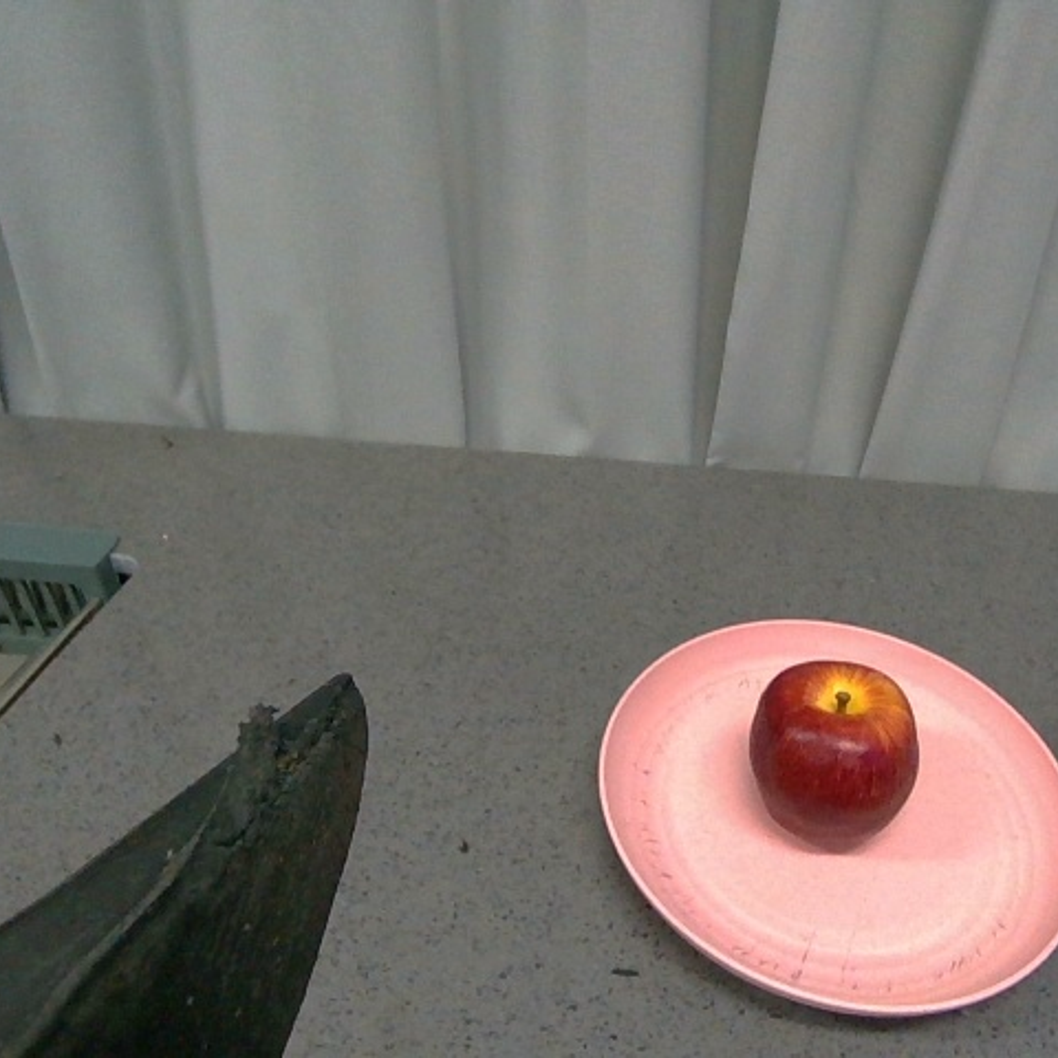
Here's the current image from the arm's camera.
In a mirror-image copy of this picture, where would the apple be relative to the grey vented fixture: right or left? left
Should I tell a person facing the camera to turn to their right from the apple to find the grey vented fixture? yes
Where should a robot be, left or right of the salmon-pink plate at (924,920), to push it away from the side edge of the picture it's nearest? right
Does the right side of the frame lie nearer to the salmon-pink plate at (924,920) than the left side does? yes
